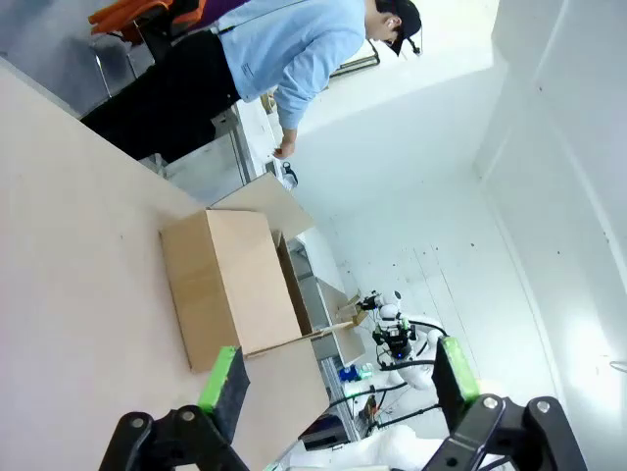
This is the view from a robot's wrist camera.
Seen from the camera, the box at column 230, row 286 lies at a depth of 0.54 metres.
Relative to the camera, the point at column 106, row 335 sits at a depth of 0.38 metres.
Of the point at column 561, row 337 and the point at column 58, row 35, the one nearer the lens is the point at column 58, row 35.
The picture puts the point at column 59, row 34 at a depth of 1.21 metres.
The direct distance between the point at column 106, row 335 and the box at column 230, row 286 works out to 0.21 metres.
